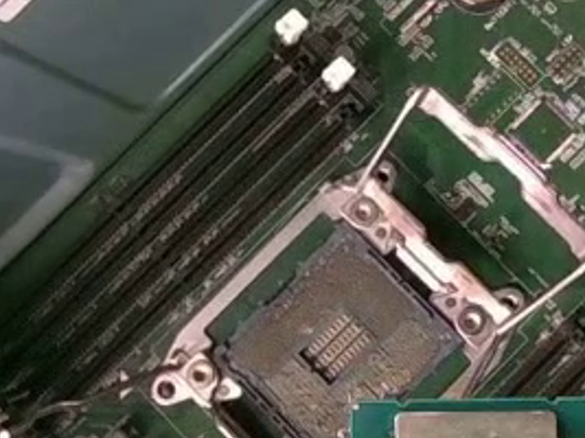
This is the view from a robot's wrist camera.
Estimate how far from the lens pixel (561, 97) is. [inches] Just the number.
10.3
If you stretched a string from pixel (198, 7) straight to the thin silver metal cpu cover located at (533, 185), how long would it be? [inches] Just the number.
4.4
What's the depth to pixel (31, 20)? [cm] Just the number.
19.0
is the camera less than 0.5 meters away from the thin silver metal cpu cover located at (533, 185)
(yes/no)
yes
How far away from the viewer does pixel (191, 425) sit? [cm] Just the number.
27.8
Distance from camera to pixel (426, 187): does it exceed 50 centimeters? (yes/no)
no
